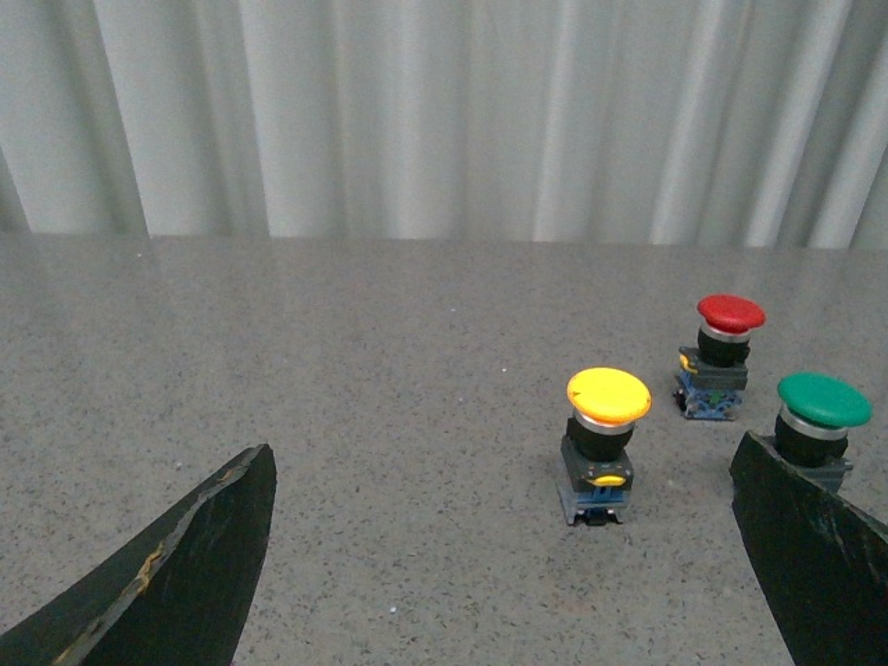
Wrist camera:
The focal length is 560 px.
To get the yellow button at pixel (608, 396) out of the picture by the longest sideways route, do I slide it right or left?
(a) right
(b) left
b
If a person described the green-capped button at pixel (824, 401) as being to the left of the yellow button at pixel (608, 396) here, did they make an error?
(a) no
(b) yes
b
